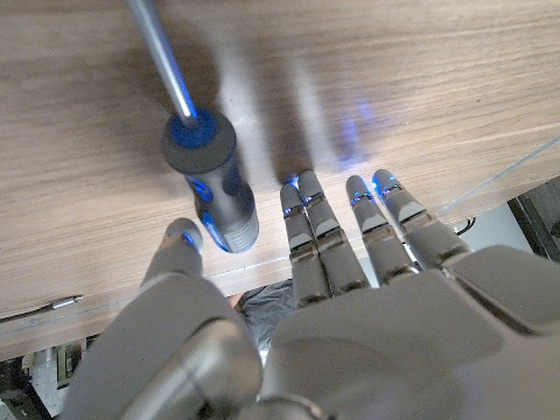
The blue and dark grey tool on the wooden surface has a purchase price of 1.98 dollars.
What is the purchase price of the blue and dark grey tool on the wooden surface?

Its purchase price is 1.98 dollars.

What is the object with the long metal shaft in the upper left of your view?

A screwdriver

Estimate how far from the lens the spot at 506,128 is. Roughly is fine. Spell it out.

eight inches

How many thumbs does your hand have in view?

One

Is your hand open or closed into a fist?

Open

